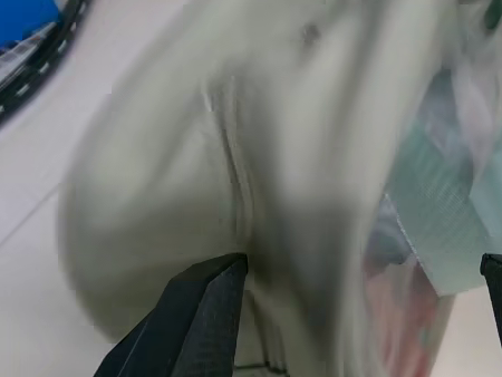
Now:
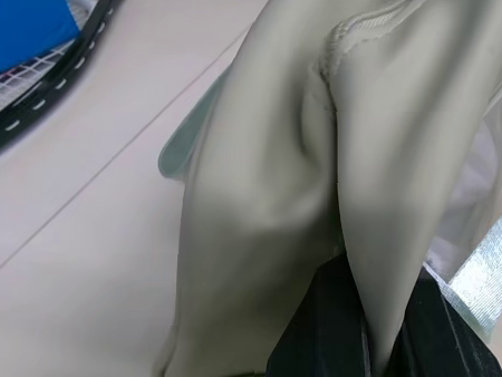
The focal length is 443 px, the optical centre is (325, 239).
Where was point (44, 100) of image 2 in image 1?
[27, 85]
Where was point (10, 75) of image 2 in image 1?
out of view
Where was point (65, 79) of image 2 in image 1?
[47, 63]
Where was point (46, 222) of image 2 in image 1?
[35, 209]
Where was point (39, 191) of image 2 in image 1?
[27, 178]
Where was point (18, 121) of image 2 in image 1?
[2, 106]
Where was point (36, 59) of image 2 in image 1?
[17, 42]
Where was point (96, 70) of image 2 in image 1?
[79, 53]
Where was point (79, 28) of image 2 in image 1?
[60, 9]
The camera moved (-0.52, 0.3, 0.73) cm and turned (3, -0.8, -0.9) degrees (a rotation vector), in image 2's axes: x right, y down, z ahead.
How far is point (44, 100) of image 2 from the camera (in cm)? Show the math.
Match in image 1: (27, 85)
Lens distortion: too large to triangulate
Estimated depth ≈ 35.1 cm
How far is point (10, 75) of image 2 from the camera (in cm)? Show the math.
Match in image 1: out of view, so can't triangulate
Estimated depth ≈ 38.3 cm
